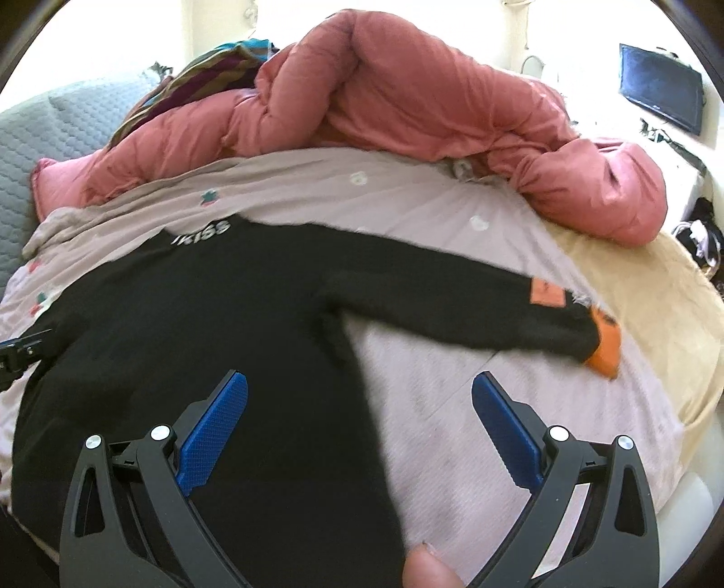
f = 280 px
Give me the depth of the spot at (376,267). 299 millimeters
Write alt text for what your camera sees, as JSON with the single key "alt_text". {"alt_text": "A gripper's two blue-padded fingers over a bed with a black long-sleeved garment laid out on it and a pink duvet bunched up behind."}
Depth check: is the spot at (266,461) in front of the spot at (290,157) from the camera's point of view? yes
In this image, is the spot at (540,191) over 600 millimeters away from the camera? no
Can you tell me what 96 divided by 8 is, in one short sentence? 96 divided by 8 is 12.
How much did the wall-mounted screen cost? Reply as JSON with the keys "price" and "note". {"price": null, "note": "The photo doesn't show what the screen cost, so I can't tell."}
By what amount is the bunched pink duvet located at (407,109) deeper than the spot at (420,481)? 301 millimeters
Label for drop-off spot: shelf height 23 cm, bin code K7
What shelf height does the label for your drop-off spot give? The label gives a shelf height of 23 cm.
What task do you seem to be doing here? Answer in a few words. Folding or spreading out clothing
